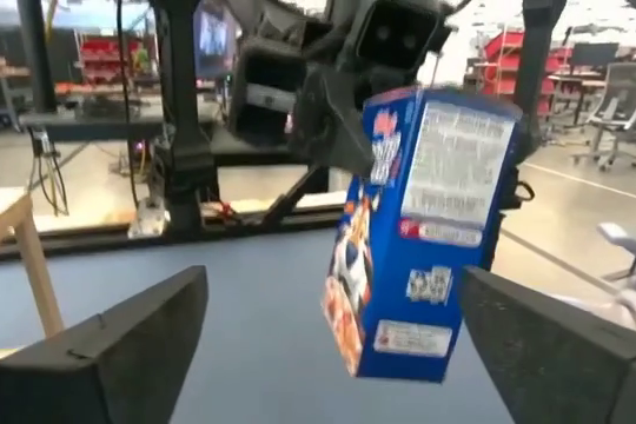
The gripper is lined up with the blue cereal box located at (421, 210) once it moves 1.4 in to the right and 0.3 in up.
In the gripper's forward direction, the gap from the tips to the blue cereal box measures 1.6 in.
